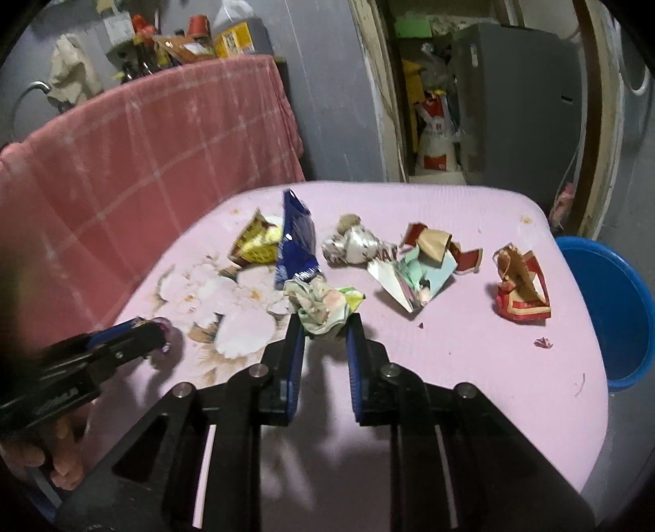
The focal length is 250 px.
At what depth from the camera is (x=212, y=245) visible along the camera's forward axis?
0.27 meters

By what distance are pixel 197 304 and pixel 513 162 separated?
113.6cm

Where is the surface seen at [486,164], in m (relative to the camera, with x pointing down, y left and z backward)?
(-0.389, -0.668, -0.813)

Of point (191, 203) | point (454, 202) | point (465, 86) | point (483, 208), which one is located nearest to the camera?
point (483, 208)

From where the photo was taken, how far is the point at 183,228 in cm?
34.7

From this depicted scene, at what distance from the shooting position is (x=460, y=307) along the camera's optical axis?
0.14 metres

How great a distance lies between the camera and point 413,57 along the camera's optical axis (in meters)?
1.06

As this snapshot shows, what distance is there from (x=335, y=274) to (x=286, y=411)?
0.473ft

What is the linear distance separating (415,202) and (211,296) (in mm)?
226

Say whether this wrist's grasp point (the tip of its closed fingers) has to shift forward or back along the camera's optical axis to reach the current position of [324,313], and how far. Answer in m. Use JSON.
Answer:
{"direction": "back", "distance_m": 0.027}

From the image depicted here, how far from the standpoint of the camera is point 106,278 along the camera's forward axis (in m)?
0.23

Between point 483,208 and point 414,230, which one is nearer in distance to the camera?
point 414,230

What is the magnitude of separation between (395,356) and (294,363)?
0.234ft

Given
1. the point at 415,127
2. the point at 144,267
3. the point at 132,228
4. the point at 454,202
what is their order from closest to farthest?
the point at 454,202 < the point at 132,228 < the point at 144,267 < the point at 415,127

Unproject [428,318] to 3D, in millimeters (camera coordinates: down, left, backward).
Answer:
(37, -67, -147)

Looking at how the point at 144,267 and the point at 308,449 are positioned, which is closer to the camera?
the point at 308,449

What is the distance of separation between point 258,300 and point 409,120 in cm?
146.7

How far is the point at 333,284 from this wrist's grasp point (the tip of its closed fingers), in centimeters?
6.7

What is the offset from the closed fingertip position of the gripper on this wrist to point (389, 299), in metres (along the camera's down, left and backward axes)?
(-0.009, -0.045, -0.040)

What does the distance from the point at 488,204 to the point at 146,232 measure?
42.5 centimetres

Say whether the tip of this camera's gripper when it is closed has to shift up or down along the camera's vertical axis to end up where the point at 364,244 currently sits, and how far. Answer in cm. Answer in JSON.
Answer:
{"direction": "up", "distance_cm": 4.8}

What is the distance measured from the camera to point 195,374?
144 millimetres

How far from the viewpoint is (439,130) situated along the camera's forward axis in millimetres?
1229

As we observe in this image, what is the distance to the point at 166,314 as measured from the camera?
200 mm

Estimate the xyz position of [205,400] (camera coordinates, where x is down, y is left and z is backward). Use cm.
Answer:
(4.4, 3.7, -6.4)

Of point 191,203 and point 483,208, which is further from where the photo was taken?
point 191,203

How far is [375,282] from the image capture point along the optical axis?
185mm
